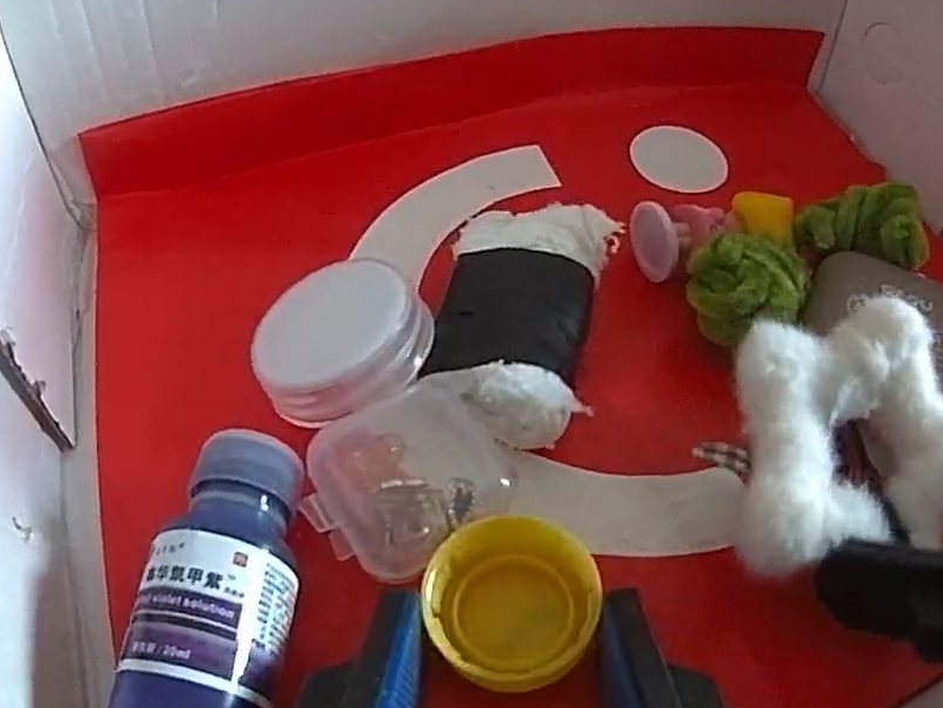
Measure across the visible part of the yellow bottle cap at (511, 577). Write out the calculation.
Real size ≈ 3.1 cm
Opposite edges: (511, 515), (511, 693)
Apparent size = 693 - 515 = 178 px
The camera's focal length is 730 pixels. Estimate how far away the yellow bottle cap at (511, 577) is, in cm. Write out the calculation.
Depth = focal length · real size / apparent size = 730 · 3.1 / 178 = 12.7 cm
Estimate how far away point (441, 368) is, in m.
0.146
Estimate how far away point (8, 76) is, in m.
0.140
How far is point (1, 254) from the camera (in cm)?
12.7
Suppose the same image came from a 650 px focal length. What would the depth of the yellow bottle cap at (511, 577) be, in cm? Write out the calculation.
Depth = focal length · real size / apparent size = 650 · 3.1 / 178 = 11.3 cm
